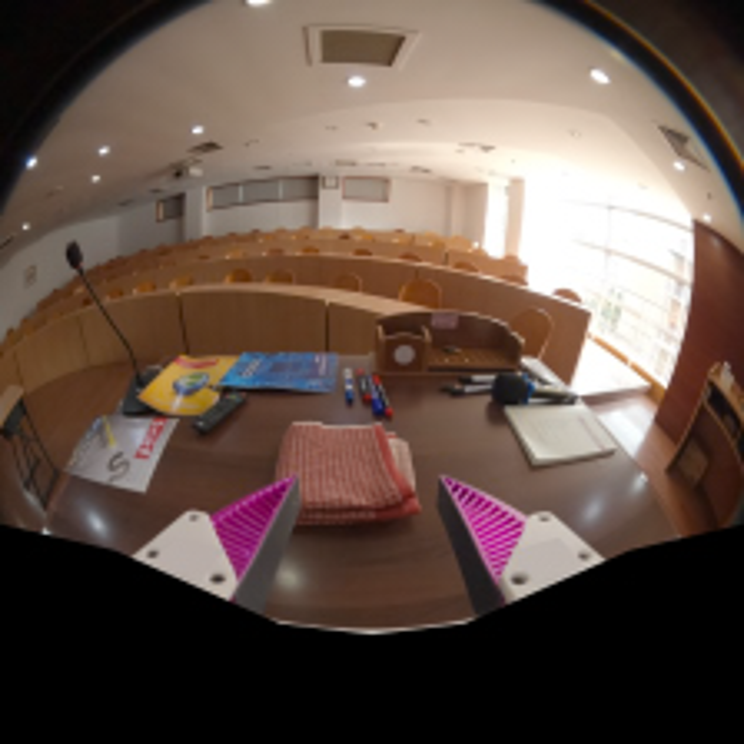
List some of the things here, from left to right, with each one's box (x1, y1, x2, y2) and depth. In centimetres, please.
- wooden chair: [133, 279, 156, 296], 287.2 cm
- yellow book: [140, 355, 236, 415], 61.1 cm
- black remote control: [193, 392, 246, 435], 56.5 cm
- blue book: [219, 352, 339, 392], 70.3 cm
- red checkered cloth: [276, 422, 422, 525], 39.8 cm
- wooden chair: [332, 272, 362, 292], 270.0 cm
- wooden desk organizer: [375, 312, 521, 372], 69.2 cm
- wooden chair: [399, 279, 442, 309], 262.3 cm
- black microphone: [492, 372, 578, 405], 62.0 cm
- white notebook: [505, 402, 618, 465], 52.2 cm
- wooden chair: [508, 309, 555, 359], 207.6 cm

